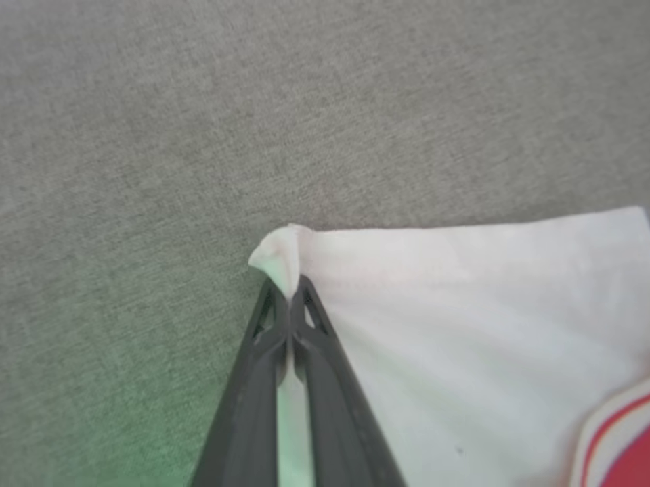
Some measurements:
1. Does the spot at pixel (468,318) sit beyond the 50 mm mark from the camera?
Yep.
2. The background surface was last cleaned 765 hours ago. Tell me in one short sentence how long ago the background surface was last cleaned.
It was last cleaned 765 hours ago.
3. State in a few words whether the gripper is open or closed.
Closed, or nearly so
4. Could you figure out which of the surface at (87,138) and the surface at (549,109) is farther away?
The surface at (549,109).
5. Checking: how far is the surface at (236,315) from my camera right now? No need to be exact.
108 mm.
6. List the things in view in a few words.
Dark gripper, white cloth, grey woven surface, red-and-white rounded shape
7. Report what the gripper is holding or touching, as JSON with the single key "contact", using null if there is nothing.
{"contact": "white cloth"}
